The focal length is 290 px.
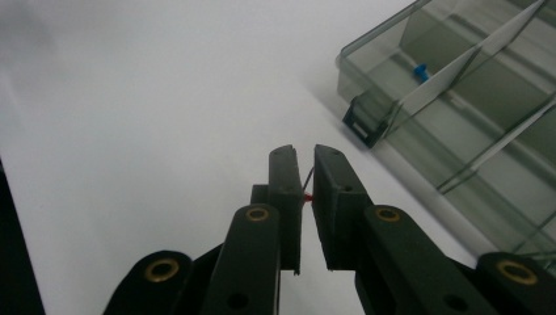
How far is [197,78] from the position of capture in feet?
0.75

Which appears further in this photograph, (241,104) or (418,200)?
(241,104)

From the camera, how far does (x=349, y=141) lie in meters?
0.19

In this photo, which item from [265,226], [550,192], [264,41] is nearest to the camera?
[265,226]

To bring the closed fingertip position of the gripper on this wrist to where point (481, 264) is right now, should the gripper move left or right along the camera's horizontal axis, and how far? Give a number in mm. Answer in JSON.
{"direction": "right", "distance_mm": 32}

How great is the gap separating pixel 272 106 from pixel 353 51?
0.07 metres

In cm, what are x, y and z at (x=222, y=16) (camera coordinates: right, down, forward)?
(-4.9, -12.5, 25.3)

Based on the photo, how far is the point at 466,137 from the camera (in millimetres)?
185

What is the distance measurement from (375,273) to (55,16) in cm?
35.9

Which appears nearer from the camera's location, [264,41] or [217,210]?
[217,210]

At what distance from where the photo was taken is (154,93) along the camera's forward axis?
0.23 meters

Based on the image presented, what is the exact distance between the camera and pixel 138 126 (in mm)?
215

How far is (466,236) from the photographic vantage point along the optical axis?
0.16 metres

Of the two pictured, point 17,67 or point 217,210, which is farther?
point 17,67

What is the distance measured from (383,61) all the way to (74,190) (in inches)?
9.60

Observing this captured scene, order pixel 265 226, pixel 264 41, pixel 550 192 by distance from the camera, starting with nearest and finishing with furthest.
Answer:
pixel 265 226, pixel 550 192, pixel 264 41

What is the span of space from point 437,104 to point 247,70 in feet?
0.47

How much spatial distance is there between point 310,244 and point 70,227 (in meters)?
0.16

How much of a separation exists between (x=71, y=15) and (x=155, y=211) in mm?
229

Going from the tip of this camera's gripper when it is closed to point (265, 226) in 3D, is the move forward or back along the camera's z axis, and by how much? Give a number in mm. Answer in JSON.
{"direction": "back", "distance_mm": 45}

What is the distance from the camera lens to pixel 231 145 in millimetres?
201

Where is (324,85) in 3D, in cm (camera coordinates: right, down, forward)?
(3.5, -5.3, 21.4)

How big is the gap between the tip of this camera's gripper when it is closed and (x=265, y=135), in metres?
0.09

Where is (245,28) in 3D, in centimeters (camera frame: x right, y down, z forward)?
(-2.7, -11.1, 24.5)

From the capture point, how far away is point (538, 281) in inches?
2.07

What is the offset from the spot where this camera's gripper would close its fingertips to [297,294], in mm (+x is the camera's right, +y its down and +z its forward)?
(2, 70, 47)

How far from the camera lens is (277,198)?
0.255 feet
